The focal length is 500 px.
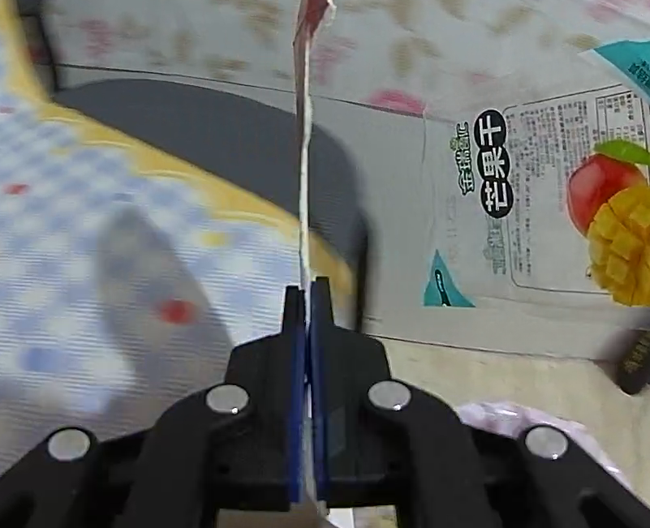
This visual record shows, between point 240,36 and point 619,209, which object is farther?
point 240,36

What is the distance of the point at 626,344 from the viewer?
2.691 feet

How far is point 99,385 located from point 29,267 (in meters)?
0.092

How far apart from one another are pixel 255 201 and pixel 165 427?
0.242 metres

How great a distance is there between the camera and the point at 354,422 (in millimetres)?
83

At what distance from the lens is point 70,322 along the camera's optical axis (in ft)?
0.718

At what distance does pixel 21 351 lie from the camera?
19.8 centimetres

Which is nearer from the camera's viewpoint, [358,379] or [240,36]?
[358,379]

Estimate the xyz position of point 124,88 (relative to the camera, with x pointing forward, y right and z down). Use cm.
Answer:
(42.8, -19.2, -16.3)

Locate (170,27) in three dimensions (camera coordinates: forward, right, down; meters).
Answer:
(0.556, -0.195, -0.293)

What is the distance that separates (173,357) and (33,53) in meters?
0.408

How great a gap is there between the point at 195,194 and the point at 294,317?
0.218 m

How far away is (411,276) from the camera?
0.765 metres

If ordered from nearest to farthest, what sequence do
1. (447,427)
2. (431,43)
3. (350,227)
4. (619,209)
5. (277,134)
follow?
(447,427)
(619,209)
(350,227)
(277,134)
(431,43)

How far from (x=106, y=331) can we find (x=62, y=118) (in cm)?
25.8

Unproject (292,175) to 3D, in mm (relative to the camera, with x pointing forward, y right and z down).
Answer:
(341, -22, -61)

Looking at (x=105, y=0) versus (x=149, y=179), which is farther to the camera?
(x=105, y=0)

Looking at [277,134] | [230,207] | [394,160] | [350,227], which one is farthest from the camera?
[394,160]

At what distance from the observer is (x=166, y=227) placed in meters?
0.283

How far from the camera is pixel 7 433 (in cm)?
16.6

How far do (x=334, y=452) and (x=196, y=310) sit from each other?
0.177m

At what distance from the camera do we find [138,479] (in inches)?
2.56

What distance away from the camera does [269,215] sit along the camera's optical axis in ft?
0.985
